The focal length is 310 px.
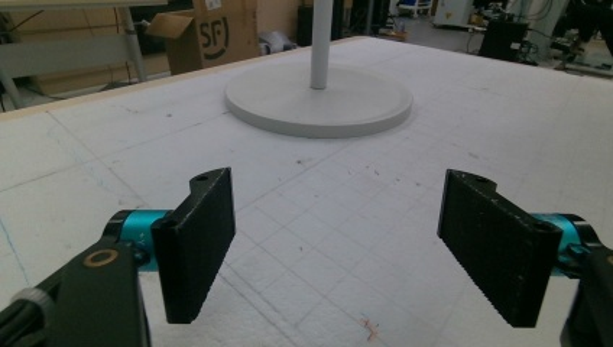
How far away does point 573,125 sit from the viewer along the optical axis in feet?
1.059

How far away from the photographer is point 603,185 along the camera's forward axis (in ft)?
0.759

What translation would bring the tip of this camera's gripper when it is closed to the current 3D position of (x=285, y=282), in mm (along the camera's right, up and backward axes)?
(-20, -46, -39)

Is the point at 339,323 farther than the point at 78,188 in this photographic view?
No

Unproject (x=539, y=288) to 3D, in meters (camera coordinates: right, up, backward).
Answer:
(0.051, -0.025, -0.068)

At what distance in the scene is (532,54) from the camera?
298.4 centimetres

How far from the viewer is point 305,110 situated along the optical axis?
0.302 metres

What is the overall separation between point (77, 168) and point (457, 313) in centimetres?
26.1

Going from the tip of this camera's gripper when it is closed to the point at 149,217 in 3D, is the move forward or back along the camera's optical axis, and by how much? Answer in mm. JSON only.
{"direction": "back", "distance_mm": 34}

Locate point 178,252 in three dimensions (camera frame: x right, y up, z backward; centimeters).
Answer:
(-2.8, -1.7, -6.9)

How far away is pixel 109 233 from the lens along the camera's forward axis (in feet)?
0.254

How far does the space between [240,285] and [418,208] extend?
0.394ft

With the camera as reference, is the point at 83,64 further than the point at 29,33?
No

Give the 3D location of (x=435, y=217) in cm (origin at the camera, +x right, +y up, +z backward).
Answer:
(8.0, -2.7, -19.5)

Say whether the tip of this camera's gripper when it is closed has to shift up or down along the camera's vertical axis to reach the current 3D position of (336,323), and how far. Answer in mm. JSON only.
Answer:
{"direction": "down", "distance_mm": 58}

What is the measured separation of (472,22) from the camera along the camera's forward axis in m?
3.375

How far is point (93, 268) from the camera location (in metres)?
0.060

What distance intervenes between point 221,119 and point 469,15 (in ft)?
12.986

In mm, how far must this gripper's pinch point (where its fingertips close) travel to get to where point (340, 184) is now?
110

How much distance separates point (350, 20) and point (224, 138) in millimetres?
3370

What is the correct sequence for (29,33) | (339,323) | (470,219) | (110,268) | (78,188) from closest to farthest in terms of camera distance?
1. (110,268)
2. (470,219)
3. (339,323)
4. (78,188)
5. (29,33)

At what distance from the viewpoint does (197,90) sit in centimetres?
37.1

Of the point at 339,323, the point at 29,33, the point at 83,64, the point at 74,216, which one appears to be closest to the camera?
the point at 339,323

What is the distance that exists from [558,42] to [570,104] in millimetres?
3479

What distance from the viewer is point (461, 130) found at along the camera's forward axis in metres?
0.303

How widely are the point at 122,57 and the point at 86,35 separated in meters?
0.351

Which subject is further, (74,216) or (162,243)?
(74,216)
